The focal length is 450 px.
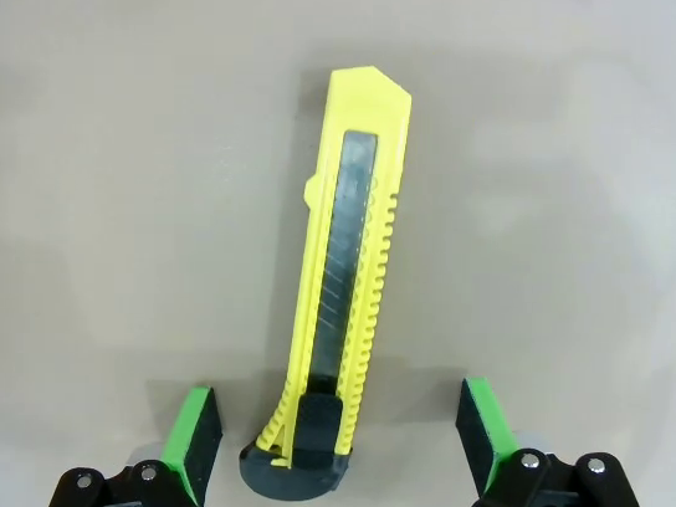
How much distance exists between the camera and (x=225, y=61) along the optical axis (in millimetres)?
116

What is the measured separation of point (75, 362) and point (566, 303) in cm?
17.4

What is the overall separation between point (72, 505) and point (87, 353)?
0.07 metres

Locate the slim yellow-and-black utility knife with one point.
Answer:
[339, 292]

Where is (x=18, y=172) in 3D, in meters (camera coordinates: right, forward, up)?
(-0.105, 0.120, 0.027)

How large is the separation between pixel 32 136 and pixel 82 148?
0.066 ft

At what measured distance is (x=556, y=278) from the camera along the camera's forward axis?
0.14 metres

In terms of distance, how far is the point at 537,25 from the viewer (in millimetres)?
116

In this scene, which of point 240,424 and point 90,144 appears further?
point 240,424

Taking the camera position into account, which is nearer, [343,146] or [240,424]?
[343,146]

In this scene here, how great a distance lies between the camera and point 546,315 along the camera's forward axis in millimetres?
142

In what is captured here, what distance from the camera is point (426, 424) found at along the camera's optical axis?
0.496 feet

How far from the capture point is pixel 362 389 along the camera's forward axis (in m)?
0.15

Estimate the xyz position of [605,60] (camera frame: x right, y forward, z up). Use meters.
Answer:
(0.086, 0.119, 0.063)

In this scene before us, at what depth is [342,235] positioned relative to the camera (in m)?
0.12

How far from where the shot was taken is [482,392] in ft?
0.44

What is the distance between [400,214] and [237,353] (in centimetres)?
6.7
